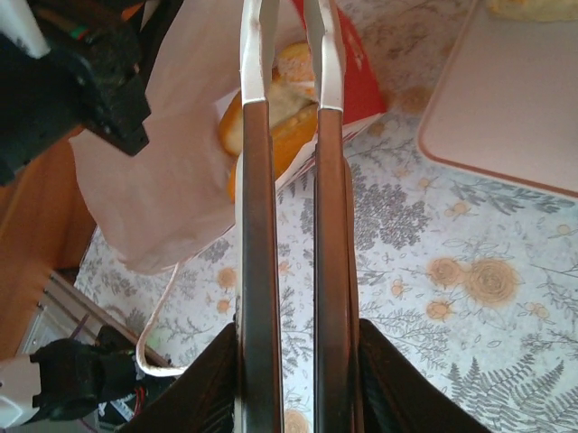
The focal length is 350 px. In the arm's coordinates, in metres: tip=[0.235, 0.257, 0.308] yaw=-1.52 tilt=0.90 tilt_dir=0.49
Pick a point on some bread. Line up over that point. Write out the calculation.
Bread: pixel (291, 113)
Going straight down, the gripper lands at: (297, 337)
Offset right in the image: about -0.115 m
Offset up in the image: about 0.238 m
Image right, in the arm's axes = (cos(yaw), sin(yaw)) = (cos(-1.52), sin(-1.52)) = (0.051, -0.999)
Image up, in the arm's axes = (-sin(yaw), cos(yaw)) = (0.999, 0.051)
Move = offset right * image right + offset up * image up = -0.115 * (0.051, -0.999) + 0.238 * (0.999, 0.051) = (0.232, 0.127) m
Target = tip + move = (0.235, 0.257) + (0.232, 0.127) = (0.467, 0.384) m
Length of the move = sqrt(0.232^2 + 0.127^2) = 0.264 m
Already lined up (within 0.02 m)? 0.264 >= 0.02, so no
